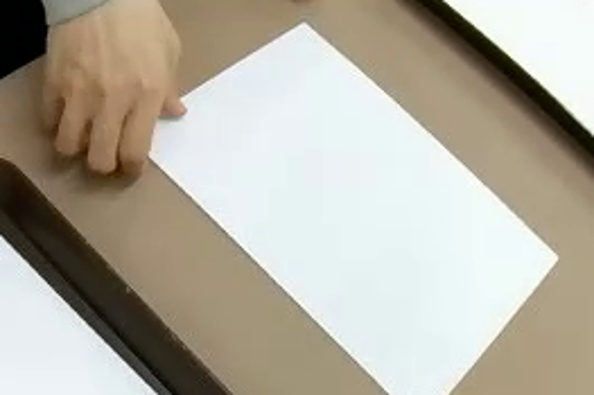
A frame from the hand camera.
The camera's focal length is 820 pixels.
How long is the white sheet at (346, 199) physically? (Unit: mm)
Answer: About 295 mm.
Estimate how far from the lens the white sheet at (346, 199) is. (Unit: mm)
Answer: About 608 mm.
